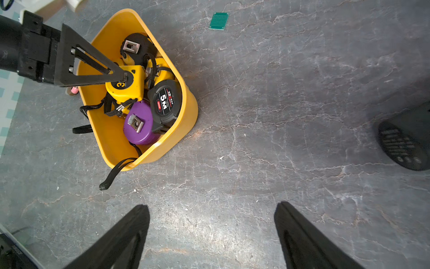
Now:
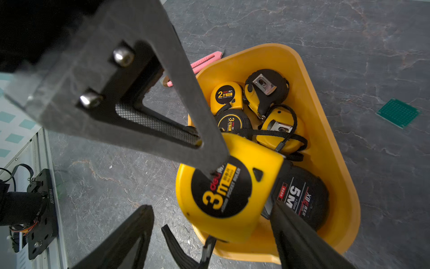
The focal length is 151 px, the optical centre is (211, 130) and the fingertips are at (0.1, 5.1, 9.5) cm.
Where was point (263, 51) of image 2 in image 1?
[118, 22]
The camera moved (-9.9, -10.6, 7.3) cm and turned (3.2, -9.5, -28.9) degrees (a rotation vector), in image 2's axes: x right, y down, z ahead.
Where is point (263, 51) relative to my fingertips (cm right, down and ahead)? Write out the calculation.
In image 1: (118, 22)
Lens distortion: small, but non-square pixels can throw off triangulation
Estimated depth ≈ 23.0 cm
Right of the camera ≈ 7.9 cm
Down from the camera ≈ -11.1 cm
Offset = (right, down, depth) − fingertips = (7.9, -11.1, 23.0) − (0.1, 5.1, 9.5) = (7.8, -16.2, 13.5) cm
Between the fingers? no
